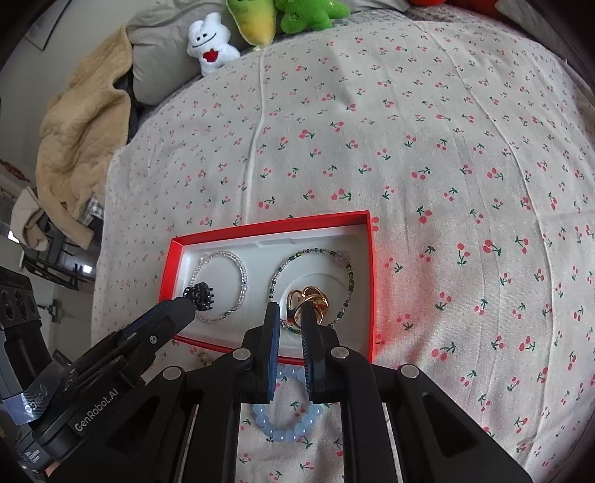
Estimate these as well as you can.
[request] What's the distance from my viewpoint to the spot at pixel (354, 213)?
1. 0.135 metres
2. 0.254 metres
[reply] 1
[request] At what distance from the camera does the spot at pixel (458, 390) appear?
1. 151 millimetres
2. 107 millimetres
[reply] 2
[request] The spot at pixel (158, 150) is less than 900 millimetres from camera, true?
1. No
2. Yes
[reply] 2
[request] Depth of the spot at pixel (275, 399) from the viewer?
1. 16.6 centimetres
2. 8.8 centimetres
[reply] 1
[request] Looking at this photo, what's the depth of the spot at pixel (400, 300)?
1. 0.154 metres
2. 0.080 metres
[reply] 1
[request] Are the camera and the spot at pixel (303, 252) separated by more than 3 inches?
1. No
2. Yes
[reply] 2
